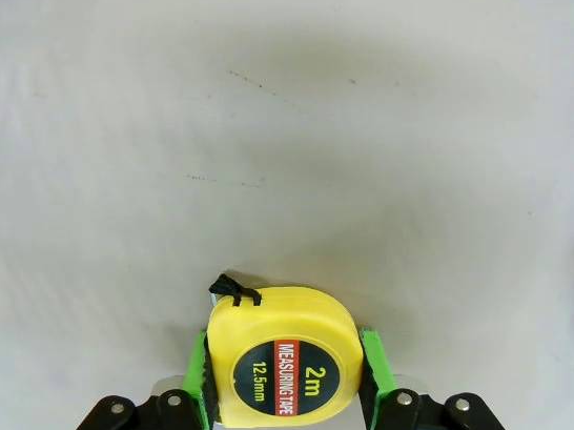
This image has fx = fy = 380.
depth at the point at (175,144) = 12.5 cm
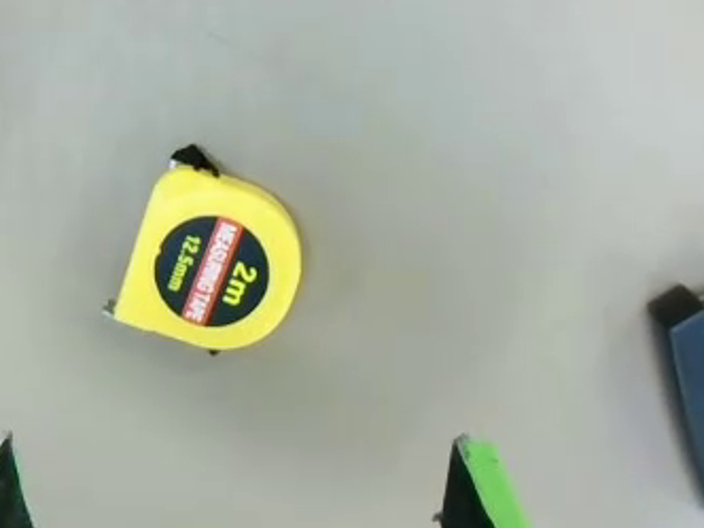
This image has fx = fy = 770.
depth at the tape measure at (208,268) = 25.3 cm
